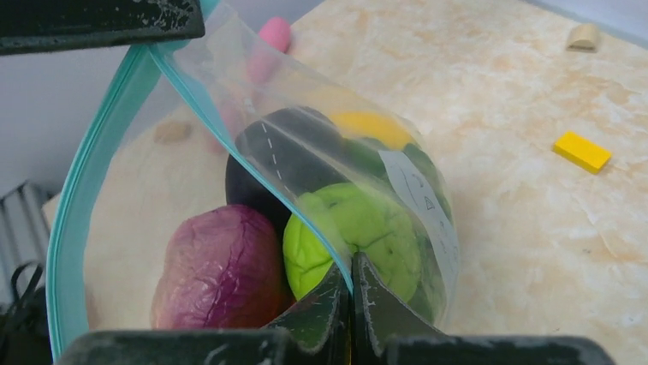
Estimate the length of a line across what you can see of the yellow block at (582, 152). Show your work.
Actual size ≈ 5.0 cm
Edges: (559, 139), (604, 164)
Size in pixels = sqrt((604 - 559)^2 + (164 - 139)^2) = 51 px
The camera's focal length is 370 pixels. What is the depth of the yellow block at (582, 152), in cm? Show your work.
Depth = focal length * actual size / size in pixels = 370 * 5.0 / 51 = 36.3 cm
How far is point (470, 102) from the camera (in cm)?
45.5
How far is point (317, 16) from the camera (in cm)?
60.9
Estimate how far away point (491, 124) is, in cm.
43.2
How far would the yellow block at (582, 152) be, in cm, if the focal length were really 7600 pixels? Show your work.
Depth = focal length * actual size / size in pixels = 7600 * 5.0 / 51 = 745.1 cm
